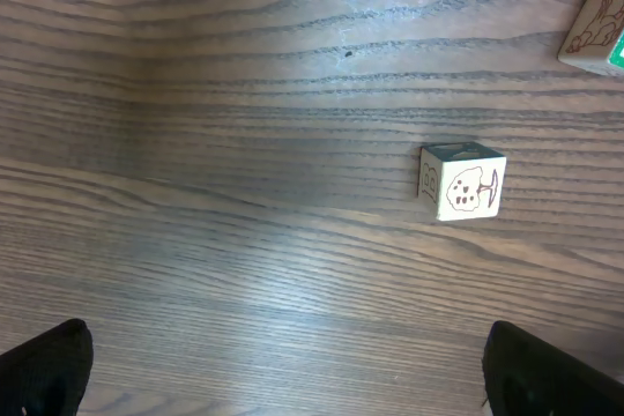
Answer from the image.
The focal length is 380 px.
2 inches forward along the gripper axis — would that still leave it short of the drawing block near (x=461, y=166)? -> Yes
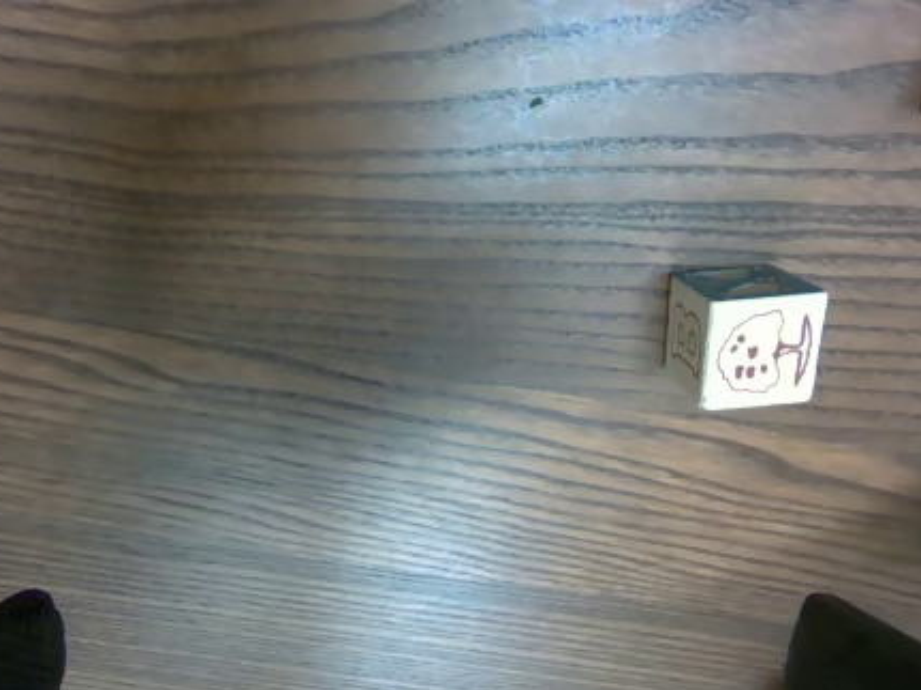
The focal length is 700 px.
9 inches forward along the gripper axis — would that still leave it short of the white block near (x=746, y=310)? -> No
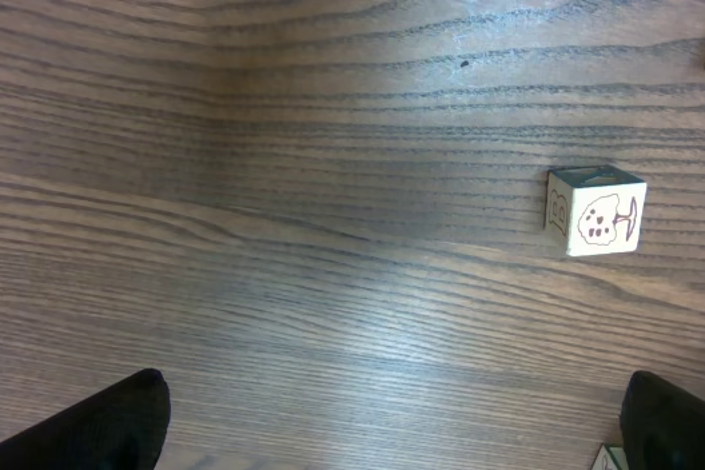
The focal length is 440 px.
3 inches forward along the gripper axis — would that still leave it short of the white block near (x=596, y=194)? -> Yes
